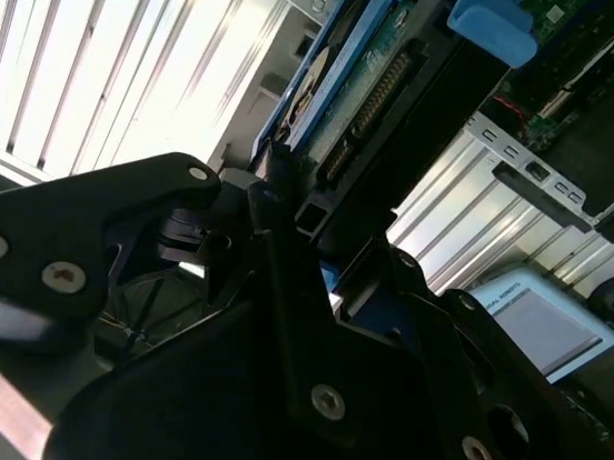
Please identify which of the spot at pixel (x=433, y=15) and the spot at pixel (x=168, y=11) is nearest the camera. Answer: The spot at pixel (x=433, y=15), by the look of it.
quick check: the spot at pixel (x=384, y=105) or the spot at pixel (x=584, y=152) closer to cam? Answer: The spot at pixel (x=384, y=105) sits closer.
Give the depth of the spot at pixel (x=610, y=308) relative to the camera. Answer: 61.6 centimetres.
